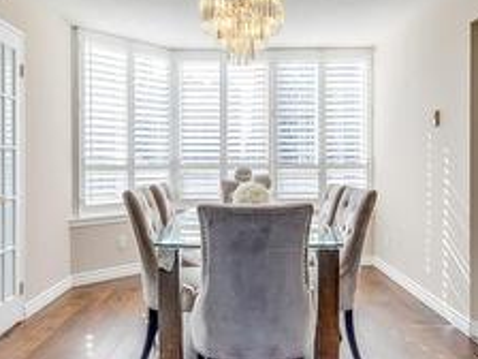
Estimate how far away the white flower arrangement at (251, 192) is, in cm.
302.5
